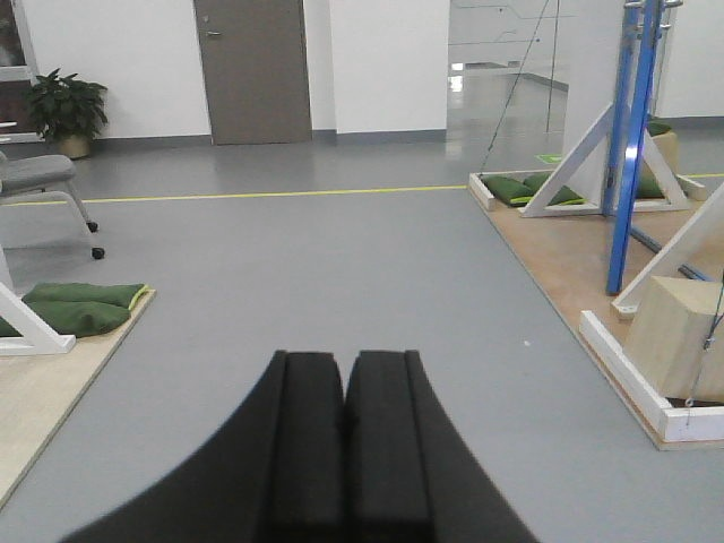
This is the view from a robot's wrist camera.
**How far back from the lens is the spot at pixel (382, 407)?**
0.3 ft.

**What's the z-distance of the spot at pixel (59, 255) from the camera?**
9.0 ft.

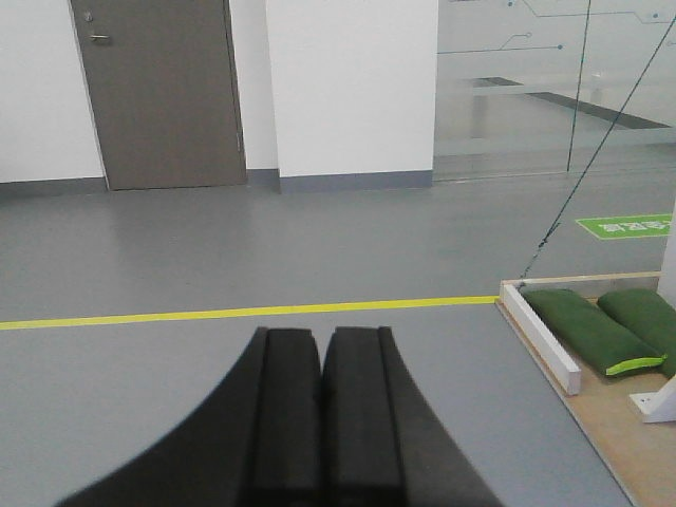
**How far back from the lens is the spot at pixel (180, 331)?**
6.0 ft.

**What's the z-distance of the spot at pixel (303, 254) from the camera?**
7.9 ft.

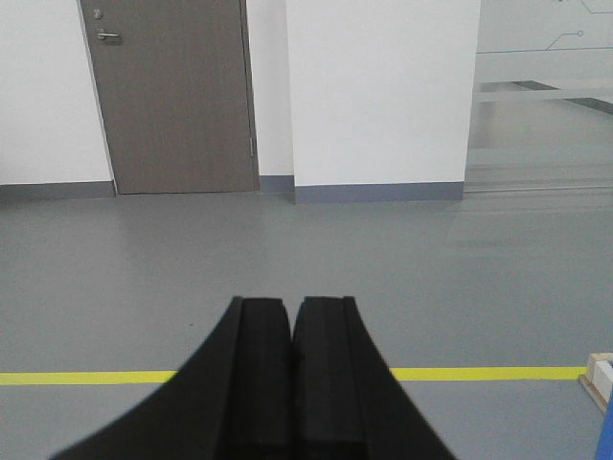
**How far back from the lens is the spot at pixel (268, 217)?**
8.4 ft.

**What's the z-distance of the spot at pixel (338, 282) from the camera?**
6.2 ft.

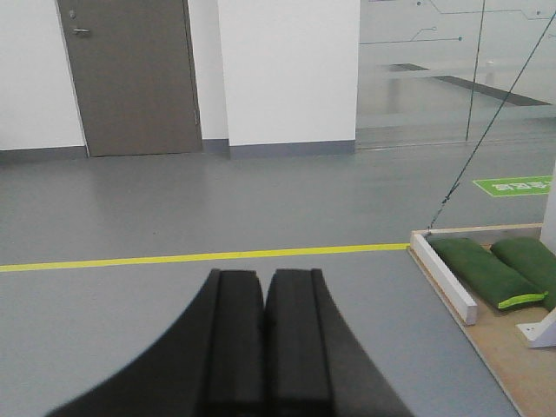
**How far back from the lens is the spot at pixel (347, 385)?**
0.3 ft.

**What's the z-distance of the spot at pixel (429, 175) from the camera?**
9.0 ft.

